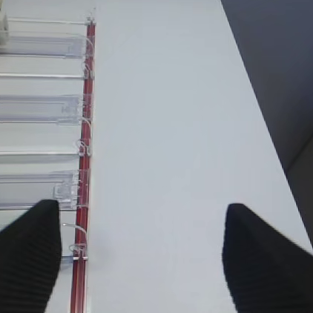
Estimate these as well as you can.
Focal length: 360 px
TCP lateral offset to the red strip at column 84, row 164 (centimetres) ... left: 5.9
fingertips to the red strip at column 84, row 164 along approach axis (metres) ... 0.215
